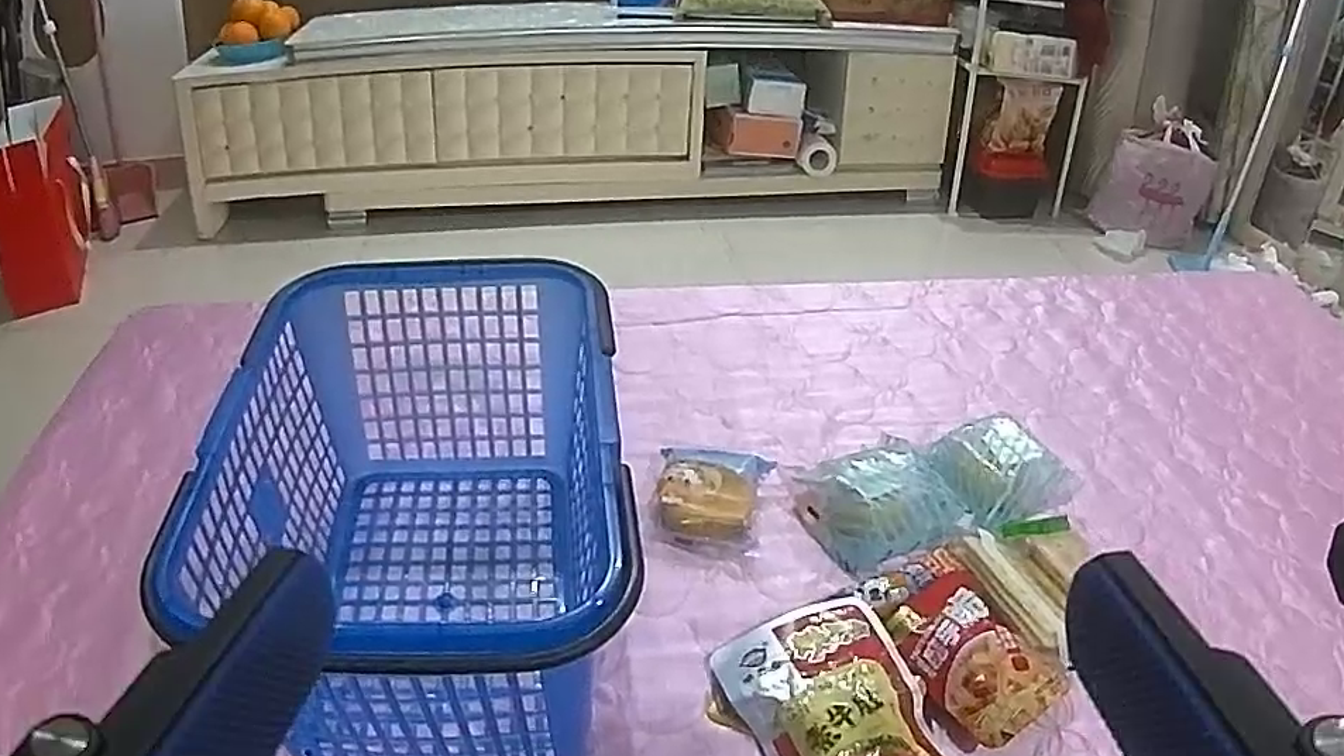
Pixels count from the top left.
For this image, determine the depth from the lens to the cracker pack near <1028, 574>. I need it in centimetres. about 41.2 centimetres
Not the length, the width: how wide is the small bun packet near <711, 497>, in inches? about 2.2 inches
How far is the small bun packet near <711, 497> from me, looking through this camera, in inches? about 18.1 inches
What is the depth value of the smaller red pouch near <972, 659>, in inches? about 14.2 inches
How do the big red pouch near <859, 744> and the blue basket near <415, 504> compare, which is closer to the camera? the big red pouch
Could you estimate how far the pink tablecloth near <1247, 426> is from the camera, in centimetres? about 56.3 centimetres
